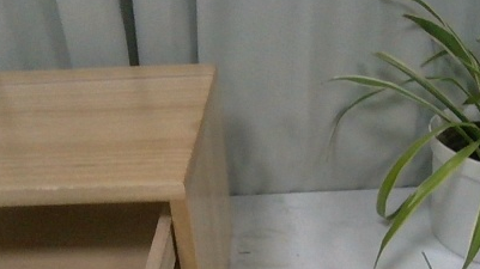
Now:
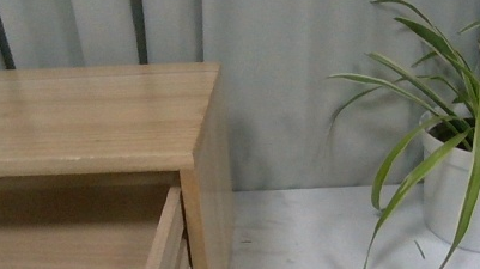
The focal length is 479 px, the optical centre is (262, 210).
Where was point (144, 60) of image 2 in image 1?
[134, 59]
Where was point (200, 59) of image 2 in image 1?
[195, 59]
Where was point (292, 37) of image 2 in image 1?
[294, 36]
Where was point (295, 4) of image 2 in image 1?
[296, 0]
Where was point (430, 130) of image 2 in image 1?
[439, 136]
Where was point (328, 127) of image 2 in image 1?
[331, 130]
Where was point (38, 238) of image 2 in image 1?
[20, 265]
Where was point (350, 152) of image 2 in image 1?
[354, 155]
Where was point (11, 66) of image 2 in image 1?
out of view
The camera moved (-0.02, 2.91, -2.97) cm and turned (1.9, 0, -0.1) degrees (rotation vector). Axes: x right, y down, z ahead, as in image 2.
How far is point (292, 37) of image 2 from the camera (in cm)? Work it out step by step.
Same point in image 1: (294, 36)
Lens distortion: small
Corrected for the turn = (294, 36) rotated by (-1.9, 0, 0.1) degrees = (294, 54)
Parallax in y = 54 - 37 = 17 px
Pixels from centre = 54 - 210 = -156 px
Depth = (focal length · move down - pixels from centre · move ahead) / parallax = (479 · 2.91 - (-156) · (-2.97)) / 17 = (1393.89 - 463.32) / 17 = 930.57 / 17 = 54.7 cm
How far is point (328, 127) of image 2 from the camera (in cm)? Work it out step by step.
Same point in image 1: (331, 130)
Lens distortion: small
Corrected for the turn = (331, 130) rotated by (-1.9, 0, 0.1) degrees = (331, 146)
Parallax in y = 146 - 127 = 19 px
Pixels from centre = 146 - 210 = -64 px
Depth = (focal length · move down - pixels from centre · move ahead) / parallax = (479 · 2.91 - (-64) · (-2.97)) / 19 = (1393.89 - 190.08) / 19 = 1203.81 / 19 = 63.4 cm
